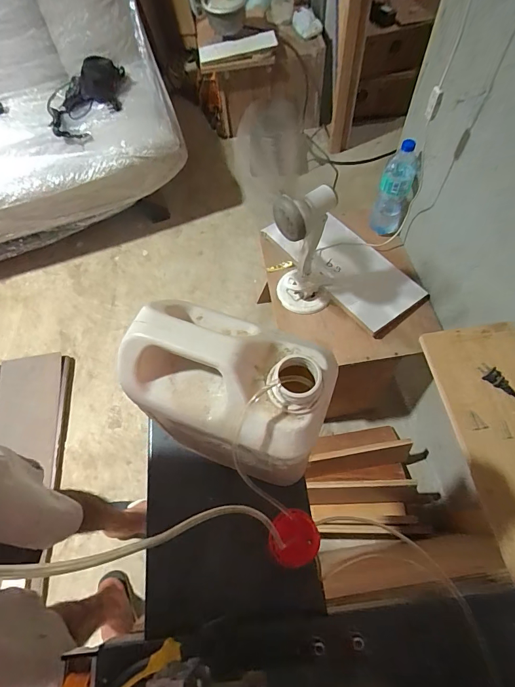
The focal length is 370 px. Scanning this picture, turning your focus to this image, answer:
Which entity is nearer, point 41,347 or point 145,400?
point 145,400

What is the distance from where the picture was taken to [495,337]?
651 mm

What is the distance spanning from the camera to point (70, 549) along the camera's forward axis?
1.075 meters

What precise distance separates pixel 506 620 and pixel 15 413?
1405 mm

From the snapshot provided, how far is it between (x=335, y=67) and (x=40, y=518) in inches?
67.75

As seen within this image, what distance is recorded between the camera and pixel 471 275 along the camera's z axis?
84.7cm

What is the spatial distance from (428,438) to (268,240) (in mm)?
777

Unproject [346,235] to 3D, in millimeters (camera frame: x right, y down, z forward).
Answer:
(261, -317, 1089)

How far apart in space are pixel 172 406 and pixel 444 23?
967 mm

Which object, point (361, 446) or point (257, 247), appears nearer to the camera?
point (361, 446)

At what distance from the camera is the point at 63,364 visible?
138.3 cm

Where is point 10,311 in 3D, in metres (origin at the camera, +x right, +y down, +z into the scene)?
(-1.020, -0.134, 1.537)

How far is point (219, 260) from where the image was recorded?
155.1cm

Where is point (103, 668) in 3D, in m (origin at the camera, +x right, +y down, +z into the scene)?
(-0.159, 0.335, 0.385)

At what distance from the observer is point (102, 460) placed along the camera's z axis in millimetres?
1220

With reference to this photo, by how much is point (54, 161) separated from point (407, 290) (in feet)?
4.302

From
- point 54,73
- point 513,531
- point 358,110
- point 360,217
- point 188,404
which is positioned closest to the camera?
point 188,404

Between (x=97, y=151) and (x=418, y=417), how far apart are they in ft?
4.727

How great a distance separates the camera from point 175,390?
313 millimetres

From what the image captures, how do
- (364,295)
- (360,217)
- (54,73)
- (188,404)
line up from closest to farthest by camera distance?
(188,404) → (364,295) → (360,217) → (54,73)

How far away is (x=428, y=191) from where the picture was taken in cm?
90.3

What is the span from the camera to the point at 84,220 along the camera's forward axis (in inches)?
61.43

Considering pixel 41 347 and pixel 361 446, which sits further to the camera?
pixel 41 347
